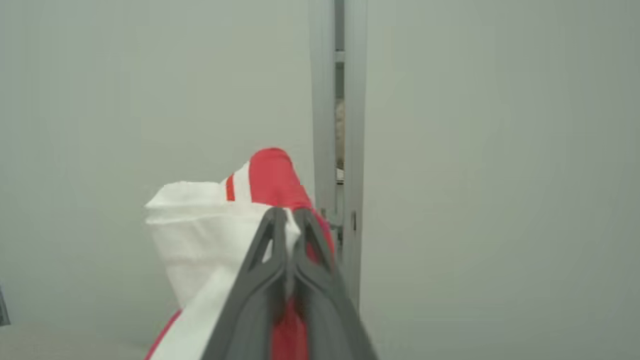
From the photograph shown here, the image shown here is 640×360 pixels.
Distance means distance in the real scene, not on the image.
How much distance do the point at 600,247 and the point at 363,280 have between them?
0.310 meters

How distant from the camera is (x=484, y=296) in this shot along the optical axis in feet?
1.747

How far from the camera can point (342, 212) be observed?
542 millimetres

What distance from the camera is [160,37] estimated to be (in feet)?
1.738

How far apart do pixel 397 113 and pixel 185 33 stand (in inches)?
13.38

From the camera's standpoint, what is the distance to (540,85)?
462 mm

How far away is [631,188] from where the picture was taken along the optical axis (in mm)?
467

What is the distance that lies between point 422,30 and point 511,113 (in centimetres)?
15.5

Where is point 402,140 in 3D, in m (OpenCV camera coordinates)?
(0.112, -0.054, 0.505)

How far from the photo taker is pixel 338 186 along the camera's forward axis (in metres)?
0.539

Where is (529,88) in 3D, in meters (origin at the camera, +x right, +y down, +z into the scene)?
(0.256, -0.113, 0.465)

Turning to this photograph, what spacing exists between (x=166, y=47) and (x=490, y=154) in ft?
1.633

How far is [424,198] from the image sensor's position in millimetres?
516

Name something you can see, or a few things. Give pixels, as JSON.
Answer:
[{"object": "garment", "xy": [207, 234]}]

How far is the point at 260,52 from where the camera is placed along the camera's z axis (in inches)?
20.24
